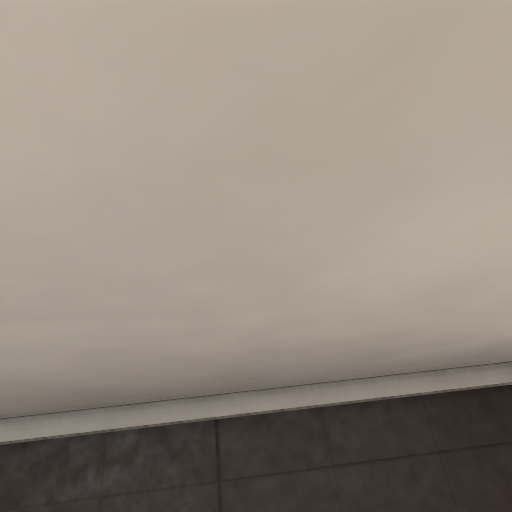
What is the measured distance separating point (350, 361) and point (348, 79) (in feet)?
2.136

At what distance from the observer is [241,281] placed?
299mm

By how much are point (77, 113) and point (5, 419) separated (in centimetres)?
102.9

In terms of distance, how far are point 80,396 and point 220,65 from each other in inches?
30.53

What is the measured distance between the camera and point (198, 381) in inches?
28.06

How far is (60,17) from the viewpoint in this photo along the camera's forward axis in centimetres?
10.8

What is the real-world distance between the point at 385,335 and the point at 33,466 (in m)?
0.958

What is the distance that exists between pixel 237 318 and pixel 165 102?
0.280 m

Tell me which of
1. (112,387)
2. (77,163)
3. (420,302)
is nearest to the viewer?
(77,163)

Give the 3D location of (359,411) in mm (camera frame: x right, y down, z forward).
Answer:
(296, 445, 985)

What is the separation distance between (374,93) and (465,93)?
4.2 cm

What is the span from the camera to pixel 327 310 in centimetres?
39.5

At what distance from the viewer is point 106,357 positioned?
46.9 cm

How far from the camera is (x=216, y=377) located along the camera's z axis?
69.5 centimetres

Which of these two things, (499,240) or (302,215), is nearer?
(302,215)

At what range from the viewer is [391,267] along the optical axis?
0.308 metres

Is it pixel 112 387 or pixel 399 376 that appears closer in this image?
pixel 112 387

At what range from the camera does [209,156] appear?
0.548 feet

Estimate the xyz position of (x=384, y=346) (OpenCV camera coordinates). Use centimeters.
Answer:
(22.7, 16.0, 60.8)

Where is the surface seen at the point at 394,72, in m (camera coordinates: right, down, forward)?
(0.056, -0.074, 0.138)

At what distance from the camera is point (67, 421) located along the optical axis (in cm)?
86.7

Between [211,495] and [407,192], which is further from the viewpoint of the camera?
[211,495]

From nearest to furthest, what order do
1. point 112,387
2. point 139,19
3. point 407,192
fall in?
point 139,19, point 407,192, point 112,387
